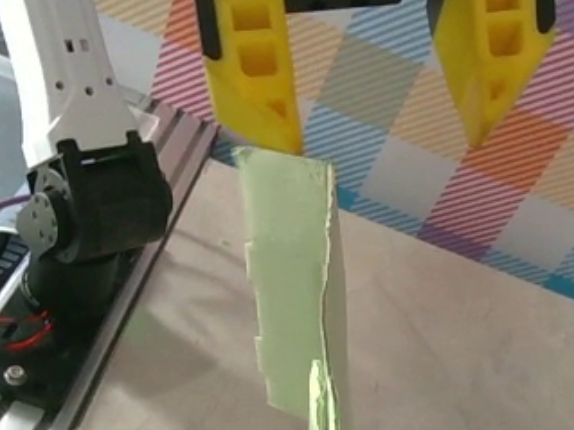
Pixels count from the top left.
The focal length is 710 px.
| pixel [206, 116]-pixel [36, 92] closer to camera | pixel [36, 92] |
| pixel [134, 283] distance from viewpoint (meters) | 0.592 |
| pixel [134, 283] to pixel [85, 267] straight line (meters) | 0.101 |
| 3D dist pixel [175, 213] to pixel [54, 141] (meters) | 0.236 |
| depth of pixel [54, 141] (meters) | 0.452 |
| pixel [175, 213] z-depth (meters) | 0.681 |
